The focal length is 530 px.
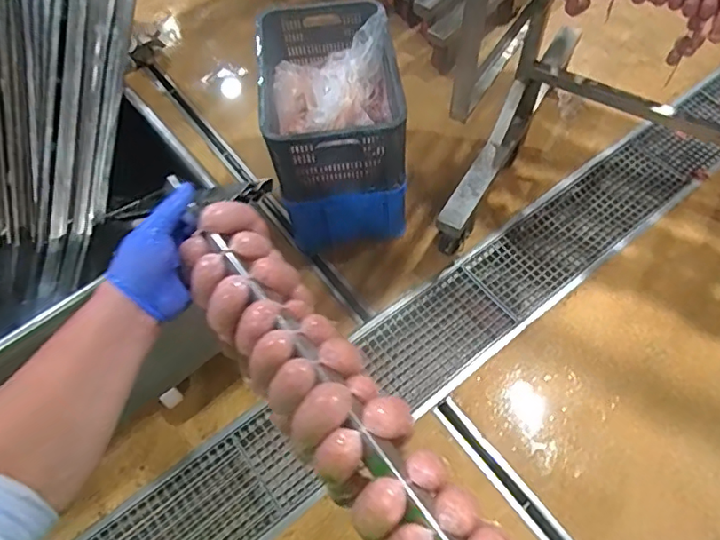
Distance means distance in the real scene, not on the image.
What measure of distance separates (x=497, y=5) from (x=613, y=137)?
2.278 ft

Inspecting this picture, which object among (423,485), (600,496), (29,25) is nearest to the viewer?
(423,485)

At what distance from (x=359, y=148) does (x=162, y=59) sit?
1.314 meters

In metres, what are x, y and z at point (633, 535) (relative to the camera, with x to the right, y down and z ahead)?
(0.646, 0.625, 1.223)

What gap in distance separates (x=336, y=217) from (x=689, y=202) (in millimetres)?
1156

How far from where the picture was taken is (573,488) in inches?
50.79

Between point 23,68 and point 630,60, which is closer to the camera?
point 23,68

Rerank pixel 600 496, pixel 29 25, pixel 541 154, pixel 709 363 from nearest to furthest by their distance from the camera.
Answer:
pixel 29 25 → pixel 600 496 → pixel 709 363 → pixel 541 154

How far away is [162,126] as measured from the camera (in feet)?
3.528

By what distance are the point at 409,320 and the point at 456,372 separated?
20.6cm

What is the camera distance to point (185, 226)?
57.2cm

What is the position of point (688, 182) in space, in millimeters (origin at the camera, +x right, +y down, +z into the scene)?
(1114, -296, 1723)

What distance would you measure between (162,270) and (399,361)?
1.084 m

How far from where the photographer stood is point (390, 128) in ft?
4.351

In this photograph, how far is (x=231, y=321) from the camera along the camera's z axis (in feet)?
1.644

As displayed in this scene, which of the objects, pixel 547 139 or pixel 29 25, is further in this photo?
pixel 547 139

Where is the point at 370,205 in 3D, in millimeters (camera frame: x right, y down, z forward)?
(33, -185, 1527)

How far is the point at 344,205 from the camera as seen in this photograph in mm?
1525

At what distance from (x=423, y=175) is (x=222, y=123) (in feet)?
2.413

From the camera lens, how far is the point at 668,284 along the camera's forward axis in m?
1.589

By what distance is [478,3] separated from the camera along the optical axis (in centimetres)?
94.3

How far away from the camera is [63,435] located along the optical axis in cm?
44.5

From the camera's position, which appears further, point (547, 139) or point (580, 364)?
point (547, 139)
